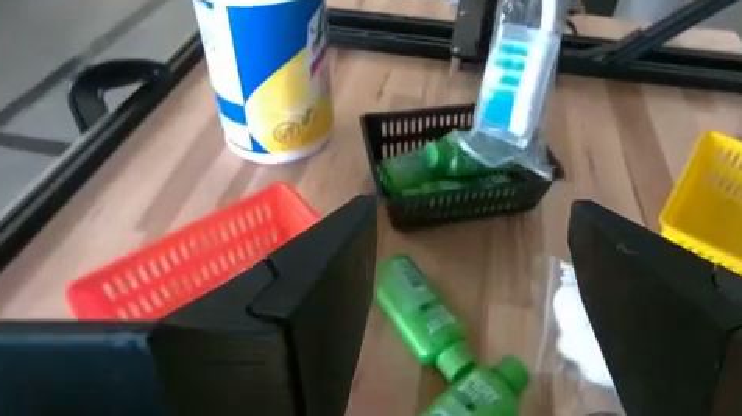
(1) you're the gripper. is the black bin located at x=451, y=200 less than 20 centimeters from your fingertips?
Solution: No
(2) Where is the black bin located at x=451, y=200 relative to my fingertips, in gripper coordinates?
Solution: 0.5 centimeters right / 12.7 centimeters down / 26.7 centimeters forward
